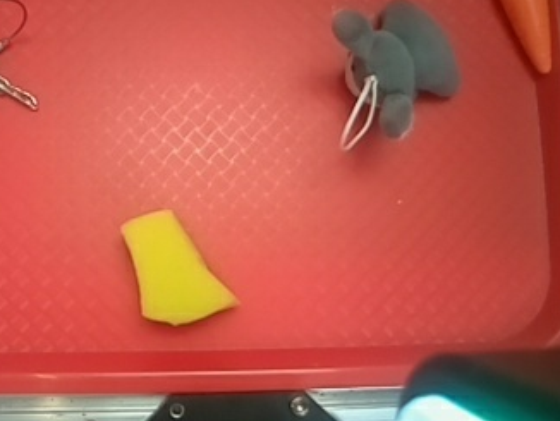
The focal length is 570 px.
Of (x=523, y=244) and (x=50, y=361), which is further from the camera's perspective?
(x=523, y=244)

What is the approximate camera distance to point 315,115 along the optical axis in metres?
0.307

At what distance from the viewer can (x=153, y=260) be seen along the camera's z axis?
0.839 feet

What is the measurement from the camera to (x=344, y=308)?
0.296m

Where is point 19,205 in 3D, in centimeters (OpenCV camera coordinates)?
(-13.2, -0.3, 27.5)

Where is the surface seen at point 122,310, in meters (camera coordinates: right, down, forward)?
(-0.078, 0.050, 0.277)

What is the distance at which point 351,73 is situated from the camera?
28.8cm

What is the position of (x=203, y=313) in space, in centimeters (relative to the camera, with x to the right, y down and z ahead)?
(-3.4, 4.7, 25.6)

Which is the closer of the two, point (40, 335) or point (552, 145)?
point (40, 335)

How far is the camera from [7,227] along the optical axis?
0.893ft

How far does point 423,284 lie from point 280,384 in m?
0.092

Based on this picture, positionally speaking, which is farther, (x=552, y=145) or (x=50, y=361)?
(x=552, y=145)

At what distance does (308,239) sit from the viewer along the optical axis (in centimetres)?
29.8

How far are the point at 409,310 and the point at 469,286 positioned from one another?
3.5 cm

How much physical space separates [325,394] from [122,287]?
116mm

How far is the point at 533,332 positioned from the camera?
308 millimetres

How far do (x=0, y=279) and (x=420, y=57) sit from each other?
0.236m

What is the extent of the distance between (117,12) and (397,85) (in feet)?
0.491

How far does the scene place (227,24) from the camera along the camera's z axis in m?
0.306

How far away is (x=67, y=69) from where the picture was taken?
0.288 meters

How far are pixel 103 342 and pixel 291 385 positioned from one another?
9.5 cm
